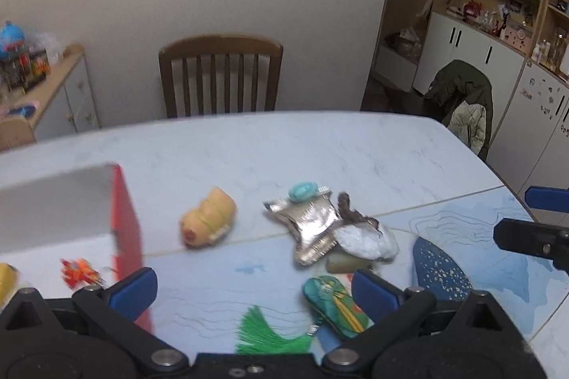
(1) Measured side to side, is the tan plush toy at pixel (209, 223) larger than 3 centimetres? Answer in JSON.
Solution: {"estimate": true}
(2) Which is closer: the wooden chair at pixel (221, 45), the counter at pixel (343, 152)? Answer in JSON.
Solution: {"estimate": "counter"}
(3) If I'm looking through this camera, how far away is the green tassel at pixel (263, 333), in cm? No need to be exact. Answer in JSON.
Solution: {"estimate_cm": 30}
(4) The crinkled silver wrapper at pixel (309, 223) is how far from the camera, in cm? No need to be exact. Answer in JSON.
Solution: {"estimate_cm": 36}
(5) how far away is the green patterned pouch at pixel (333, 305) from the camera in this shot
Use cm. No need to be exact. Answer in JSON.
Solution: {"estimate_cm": 28}
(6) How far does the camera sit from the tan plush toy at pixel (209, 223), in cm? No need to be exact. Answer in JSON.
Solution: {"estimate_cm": 35}
